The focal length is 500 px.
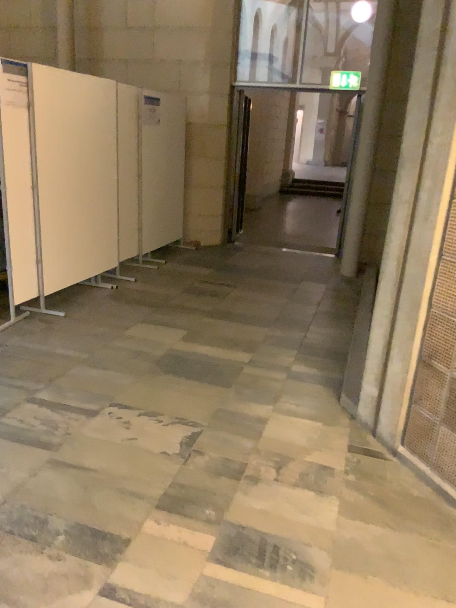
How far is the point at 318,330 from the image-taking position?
4242 mm

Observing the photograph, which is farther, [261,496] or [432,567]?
[261,496]

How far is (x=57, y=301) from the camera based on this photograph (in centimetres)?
452

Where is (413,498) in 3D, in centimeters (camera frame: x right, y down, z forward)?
(85, 92, 228)

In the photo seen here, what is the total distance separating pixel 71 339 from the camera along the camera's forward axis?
376 cm

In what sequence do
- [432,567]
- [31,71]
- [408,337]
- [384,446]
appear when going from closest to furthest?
[432,567] < [408,337] < [384,446] < [31,71]

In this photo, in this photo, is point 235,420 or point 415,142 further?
point 235,420

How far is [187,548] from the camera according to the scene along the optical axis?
1.93 metres

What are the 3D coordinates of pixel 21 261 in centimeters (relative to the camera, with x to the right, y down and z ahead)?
(-162, -28, 393)

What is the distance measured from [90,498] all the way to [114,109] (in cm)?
383

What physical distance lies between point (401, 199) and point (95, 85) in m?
3.20

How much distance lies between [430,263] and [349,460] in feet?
3.47

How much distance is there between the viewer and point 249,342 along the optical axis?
3918 millimetres

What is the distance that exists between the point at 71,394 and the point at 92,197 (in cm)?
233

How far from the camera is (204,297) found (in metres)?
4.88

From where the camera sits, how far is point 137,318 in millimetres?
4254

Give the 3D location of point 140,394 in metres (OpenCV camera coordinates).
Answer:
(-0.53, 0.59, 3.04)

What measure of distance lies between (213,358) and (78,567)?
75.1 inches

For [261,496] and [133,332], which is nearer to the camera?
[261,496]

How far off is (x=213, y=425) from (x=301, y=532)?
86 cm

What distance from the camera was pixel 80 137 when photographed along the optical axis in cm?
436

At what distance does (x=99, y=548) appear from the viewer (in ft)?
6.23

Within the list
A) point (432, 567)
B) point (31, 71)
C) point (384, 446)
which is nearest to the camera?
point (432, 567)
